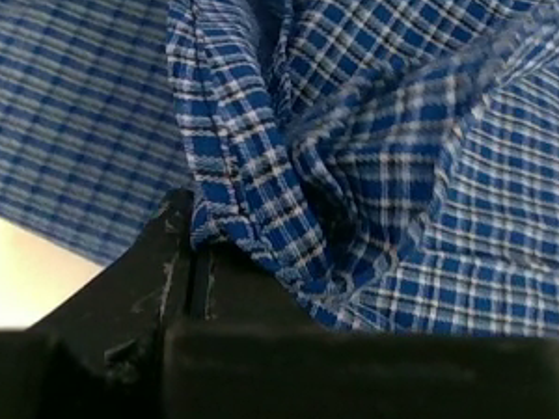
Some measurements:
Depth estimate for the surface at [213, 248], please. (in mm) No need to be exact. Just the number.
112

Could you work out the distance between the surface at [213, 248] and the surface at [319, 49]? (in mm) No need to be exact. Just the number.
95

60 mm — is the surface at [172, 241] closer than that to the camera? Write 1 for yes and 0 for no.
0

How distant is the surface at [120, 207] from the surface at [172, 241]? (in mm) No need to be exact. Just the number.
118

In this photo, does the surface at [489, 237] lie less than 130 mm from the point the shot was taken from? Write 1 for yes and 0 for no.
0

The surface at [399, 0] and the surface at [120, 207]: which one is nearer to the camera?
surface at [399, 0]

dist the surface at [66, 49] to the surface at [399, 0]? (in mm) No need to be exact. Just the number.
105

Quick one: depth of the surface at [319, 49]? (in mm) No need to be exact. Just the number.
191

